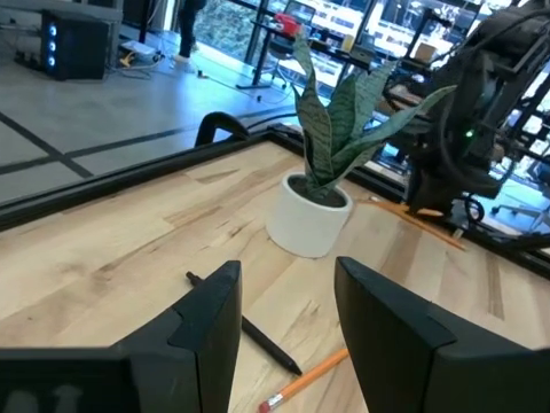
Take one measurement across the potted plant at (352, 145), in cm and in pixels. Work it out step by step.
Actual size ≈ 22.8 cm
Opposite edges: (323, 254), (372, 72)
Size in pixels = √((372 - 323)² + (254 - 72)²) = 188 px
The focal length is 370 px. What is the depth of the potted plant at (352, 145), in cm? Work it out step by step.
Depth = focal length · actual size / size in pixels = 370 · 22.8 / 188 = 44.9 cm
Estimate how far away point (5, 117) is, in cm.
239.3
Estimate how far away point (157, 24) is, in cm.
519.2
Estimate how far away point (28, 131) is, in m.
2.33
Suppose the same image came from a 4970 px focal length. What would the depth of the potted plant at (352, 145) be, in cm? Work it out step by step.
Depth = focal length · actual size / size in pixels = 4970 · 22.8 / 188 = 602.7 cm
